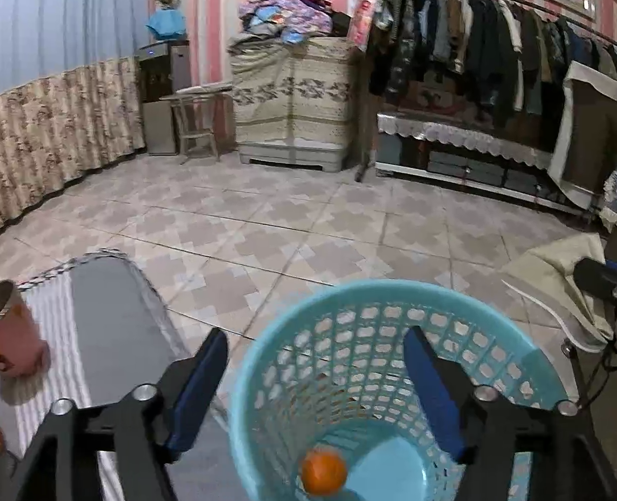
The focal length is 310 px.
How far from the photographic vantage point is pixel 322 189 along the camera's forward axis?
68.00 inches

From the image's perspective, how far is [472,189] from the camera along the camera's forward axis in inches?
69.02

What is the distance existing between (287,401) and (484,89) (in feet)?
5.82

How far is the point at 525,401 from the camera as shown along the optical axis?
19.5 centimetres

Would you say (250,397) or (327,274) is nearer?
(250,397)

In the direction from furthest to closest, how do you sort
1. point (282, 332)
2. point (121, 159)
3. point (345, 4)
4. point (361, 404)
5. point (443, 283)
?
point (121, 159) > point (345, 4) > point (443, 283) > point (361, 404) > point (282, 332)

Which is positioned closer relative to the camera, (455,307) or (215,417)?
(215,417)

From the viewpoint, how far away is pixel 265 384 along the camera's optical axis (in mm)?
202

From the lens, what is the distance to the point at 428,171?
5.890 feet

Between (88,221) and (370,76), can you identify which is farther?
(370,76)

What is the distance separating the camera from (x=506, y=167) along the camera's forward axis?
161.1cm

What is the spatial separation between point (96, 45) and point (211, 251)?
2.24 meters

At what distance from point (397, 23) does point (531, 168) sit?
121.0 centimetres

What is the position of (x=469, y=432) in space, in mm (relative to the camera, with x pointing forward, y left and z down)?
(59, -39, 45)

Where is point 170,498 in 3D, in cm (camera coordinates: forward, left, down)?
(4.1, 2.7, 4.8)

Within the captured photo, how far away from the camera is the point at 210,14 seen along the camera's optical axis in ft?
6.40

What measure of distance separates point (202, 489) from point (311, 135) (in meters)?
1.92

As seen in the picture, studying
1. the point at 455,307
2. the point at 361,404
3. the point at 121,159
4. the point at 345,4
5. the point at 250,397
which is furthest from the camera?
the point at 121,159

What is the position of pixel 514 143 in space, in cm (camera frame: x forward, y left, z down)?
(149.3, -124.8, -66.0)

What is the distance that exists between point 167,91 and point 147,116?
1.056ft

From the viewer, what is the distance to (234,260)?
1159 mm

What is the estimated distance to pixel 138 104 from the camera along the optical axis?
231.7 cm

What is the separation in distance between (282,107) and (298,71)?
0.836ft
